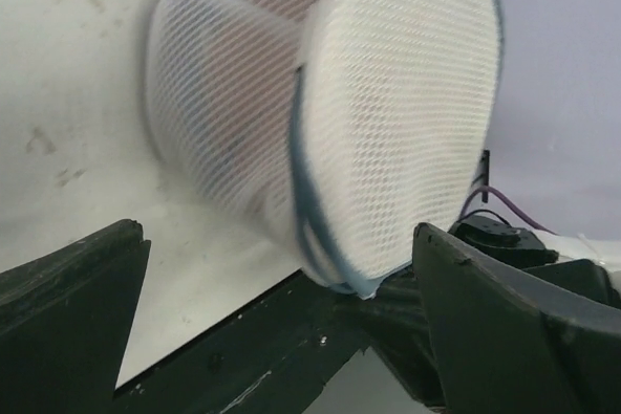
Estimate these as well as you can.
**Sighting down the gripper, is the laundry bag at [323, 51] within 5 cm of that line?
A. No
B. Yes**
B.

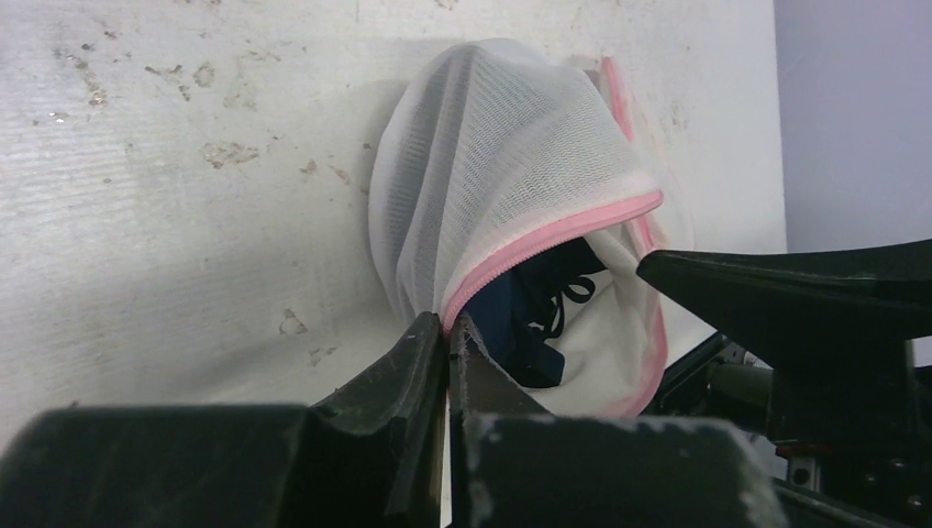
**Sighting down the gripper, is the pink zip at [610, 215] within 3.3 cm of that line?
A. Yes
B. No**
B.

